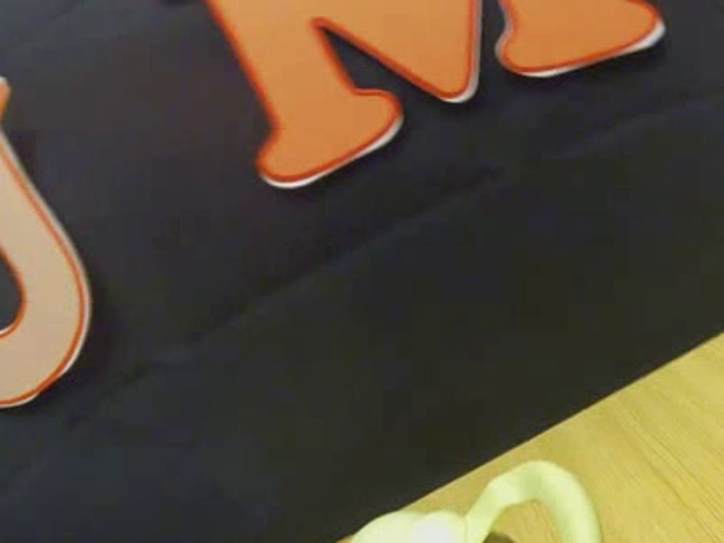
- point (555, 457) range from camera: 57.6 cm
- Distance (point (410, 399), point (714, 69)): 48.8 cm
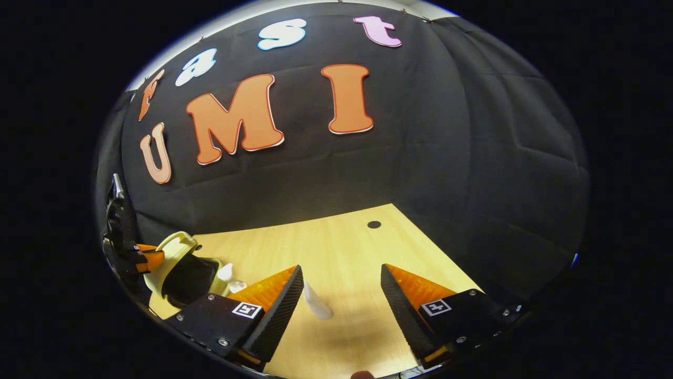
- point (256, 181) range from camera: 57.4 cm
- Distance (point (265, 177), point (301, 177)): 13.3 cm
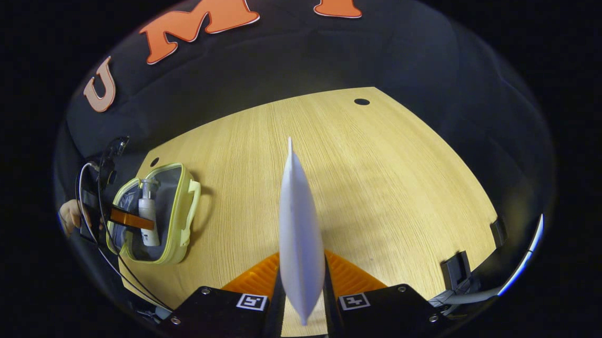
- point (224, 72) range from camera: 40.7 cm
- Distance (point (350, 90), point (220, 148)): 53.4 cm
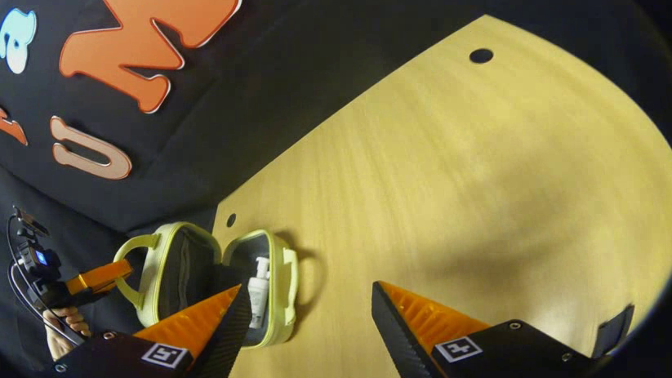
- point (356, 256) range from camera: 43.7 cm
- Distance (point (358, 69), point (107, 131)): 64.2 cm
